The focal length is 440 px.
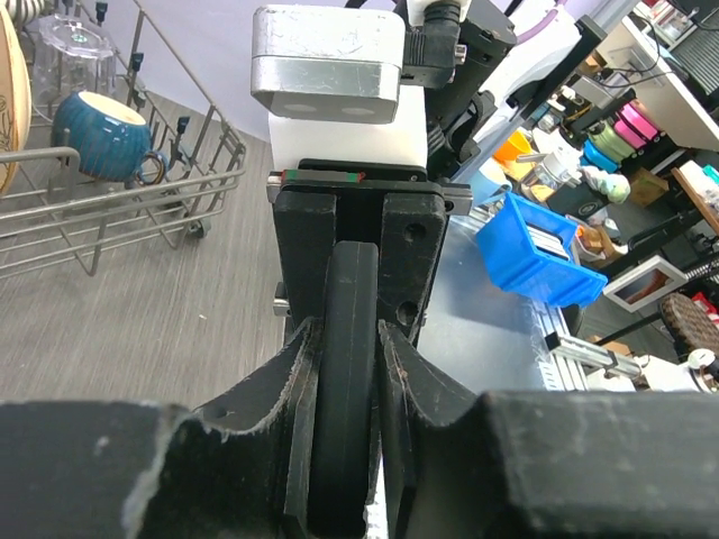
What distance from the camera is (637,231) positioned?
4105 mm

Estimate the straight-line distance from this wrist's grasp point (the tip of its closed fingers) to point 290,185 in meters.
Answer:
0.06

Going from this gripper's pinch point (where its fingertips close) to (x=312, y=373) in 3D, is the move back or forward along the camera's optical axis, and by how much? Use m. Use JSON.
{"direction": "back", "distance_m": 0.054}

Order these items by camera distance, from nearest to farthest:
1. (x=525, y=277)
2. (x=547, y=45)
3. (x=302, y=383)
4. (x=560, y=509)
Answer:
(x=560, y=509)
(x=302, y=383)
(x=547, y=45)
(x=525, y=277)

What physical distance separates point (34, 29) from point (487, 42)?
1.533ft

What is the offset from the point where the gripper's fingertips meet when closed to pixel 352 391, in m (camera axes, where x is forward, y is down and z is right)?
(-0.053, 0.008, 0.002)

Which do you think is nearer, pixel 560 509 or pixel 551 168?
pixel 560 509

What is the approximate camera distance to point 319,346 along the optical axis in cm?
10.9

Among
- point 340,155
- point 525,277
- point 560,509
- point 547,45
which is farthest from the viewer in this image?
point 525,277

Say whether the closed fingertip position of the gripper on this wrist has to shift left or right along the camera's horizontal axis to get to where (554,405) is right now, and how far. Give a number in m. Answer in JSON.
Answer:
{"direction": "right", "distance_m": 0.018}

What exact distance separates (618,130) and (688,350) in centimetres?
389.5

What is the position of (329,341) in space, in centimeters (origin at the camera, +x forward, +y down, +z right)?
(10.3, 1.6, -0.7)

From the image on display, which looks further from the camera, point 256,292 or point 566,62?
point 256,292

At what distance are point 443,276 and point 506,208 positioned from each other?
0.635 feet

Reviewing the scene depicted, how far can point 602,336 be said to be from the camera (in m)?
2.73

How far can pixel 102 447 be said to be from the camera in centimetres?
3.1

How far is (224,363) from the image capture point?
468 millimetres

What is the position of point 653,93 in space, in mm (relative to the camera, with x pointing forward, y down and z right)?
(868, -355, 583)

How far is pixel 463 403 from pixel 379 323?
0.06m

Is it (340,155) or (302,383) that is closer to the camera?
(302,383)

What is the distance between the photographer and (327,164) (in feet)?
0.55

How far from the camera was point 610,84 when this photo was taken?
91.1cm

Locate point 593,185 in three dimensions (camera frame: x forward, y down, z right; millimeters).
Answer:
(3411, -672, 1817)

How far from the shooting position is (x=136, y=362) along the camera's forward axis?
0.42 m

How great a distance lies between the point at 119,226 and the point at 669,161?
552.2cm

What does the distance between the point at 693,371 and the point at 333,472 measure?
3.310 ft

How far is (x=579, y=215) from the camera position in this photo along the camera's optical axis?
3.47 meters
